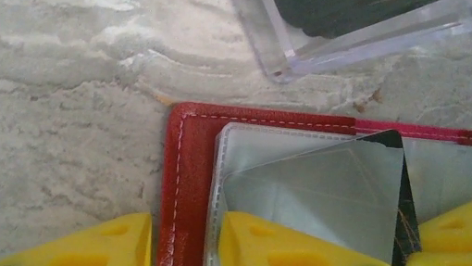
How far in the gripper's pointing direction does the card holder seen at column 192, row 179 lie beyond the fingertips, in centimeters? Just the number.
0.9
